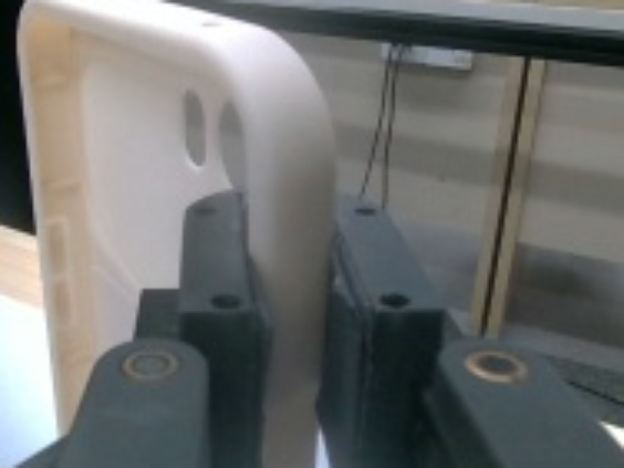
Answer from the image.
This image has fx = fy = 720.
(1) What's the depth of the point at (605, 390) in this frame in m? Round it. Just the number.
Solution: 1.6
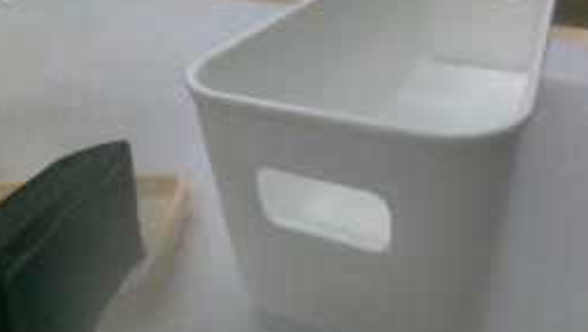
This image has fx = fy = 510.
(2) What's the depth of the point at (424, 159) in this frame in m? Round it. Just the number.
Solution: 0.1
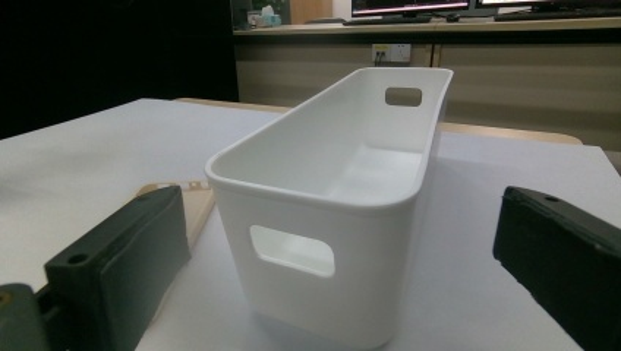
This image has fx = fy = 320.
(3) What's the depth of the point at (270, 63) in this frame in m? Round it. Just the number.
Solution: 1.7
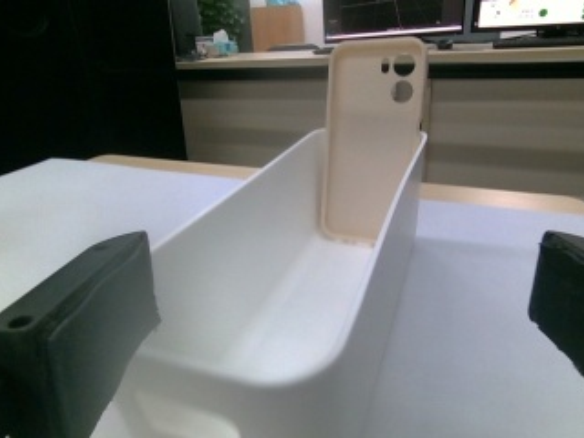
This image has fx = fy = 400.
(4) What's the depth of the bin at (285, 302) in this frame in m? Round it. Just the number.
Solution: 0.3
